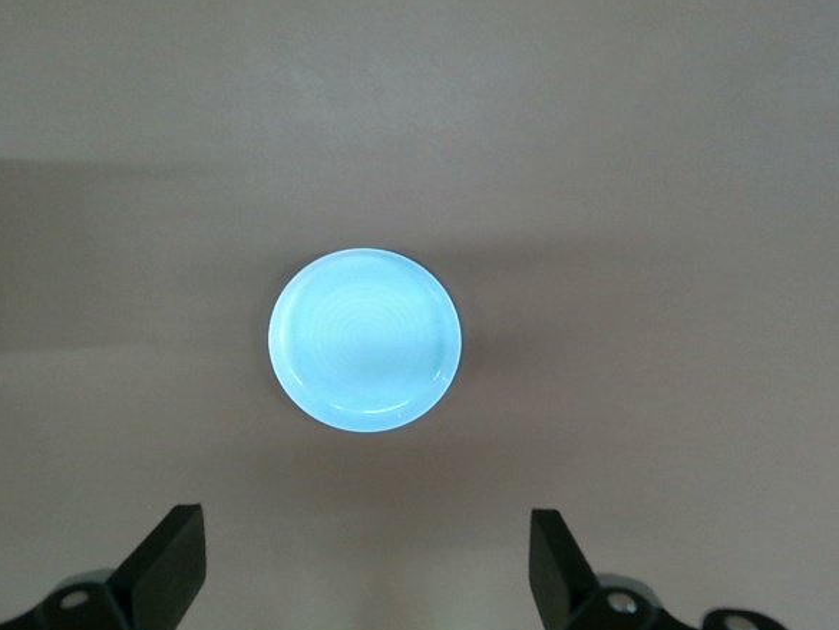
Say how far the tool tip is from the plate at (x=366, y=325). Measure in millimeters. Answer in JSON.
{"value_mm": 388}
